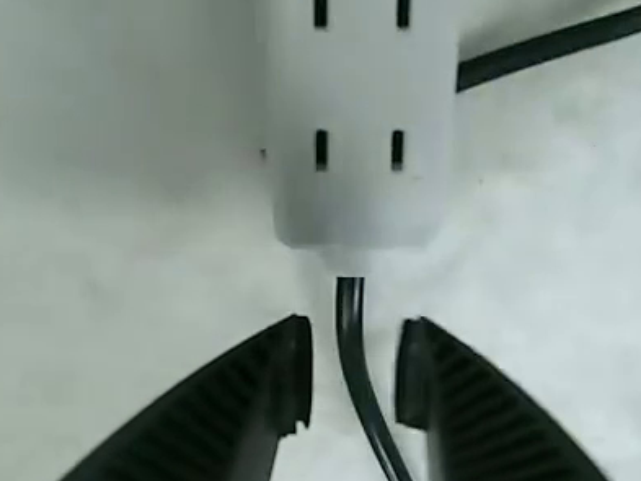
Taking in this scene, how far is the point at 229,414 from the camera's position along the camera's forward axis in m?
0.106

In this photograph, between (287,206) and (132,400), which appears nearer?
(287,206)

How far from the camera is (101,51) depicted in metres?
0.141

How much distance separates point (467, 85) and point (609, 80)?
3.1cm

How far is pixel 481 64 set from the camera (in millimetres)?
137

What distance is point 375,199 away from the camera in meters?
0.123

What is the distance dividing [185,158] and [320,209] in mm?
38

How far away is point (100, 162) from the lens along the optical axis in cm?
14.7

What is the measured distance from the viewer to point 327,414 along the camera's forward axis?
16.8cm

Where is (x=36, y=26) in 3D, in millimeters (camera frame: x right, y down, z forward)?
(-53, -40, 139)

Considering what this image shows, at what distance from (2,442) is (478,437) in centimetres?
11.6

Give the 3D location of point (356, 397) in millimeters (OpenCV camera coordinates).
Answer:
(8, 34, 162)

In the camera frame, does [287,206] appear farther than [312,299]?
No

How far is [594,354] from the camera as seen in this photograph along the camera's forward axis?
16.6cm

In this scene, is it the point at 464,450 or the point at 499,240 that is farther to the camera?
the point at 499,240

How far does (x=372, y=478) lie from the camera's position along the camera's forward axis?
0.174 meters

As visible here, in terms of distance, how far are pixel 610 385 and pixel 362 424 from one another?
0.057 meters

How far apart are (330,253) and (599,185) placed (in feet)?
0.189

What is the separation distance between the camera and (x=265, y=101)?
5.70 inches

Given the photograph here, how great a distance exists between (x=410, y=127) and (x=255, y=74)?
3.9 cm

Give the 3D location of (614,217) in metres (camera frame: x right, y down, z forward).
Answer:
(0.062, -0.005, 0.155)
